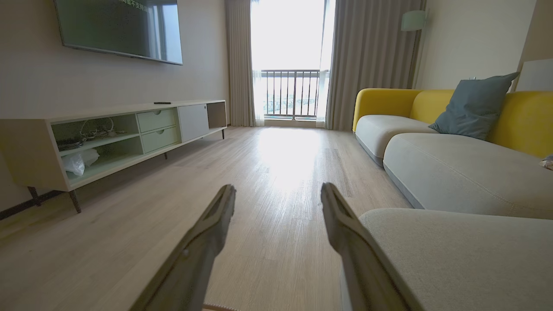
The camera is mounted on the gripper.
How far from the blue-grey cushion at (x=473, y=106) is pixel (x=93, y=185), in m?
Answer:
The distance separating pixel (x=93, y=185) and the blue-grey cushion at (x=473, y=106) is roughly 2.50 m.
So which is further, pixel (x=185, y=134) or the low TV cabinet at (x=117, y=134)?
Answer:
Of pixel (x=185, y=134) and the low TV cabinet at (x=117, y=134), the more distant from the viewpoint is pixel (x=185, y=134).
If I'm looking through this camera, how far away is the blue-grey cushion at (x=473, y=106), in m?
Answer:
The blue-grey cushion at (x=473, y=106) is at a depth of 1.29 m.
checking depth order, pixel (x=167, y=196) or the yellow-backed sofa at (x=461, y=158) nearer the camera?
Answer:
Checking pixel (x=167, y=196) against the yellow-backed sofa at (x=461, y=158), the one with less depth is the yellow-backed sofa at (x=461, y=158).
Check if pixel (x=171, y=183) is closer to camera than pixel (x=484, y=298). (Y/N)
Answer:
N.
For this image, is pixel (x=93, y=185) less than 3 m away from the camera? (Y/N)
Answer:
Y.
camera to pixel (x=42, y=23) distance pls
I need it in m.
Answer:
Looking through the camera, pixel (x=42, y=23) is about 1.09 m away.
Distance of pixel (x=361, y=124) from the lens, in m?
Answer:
The picture puts pixel (x=361, y=124) at a depth of 2.44 m.
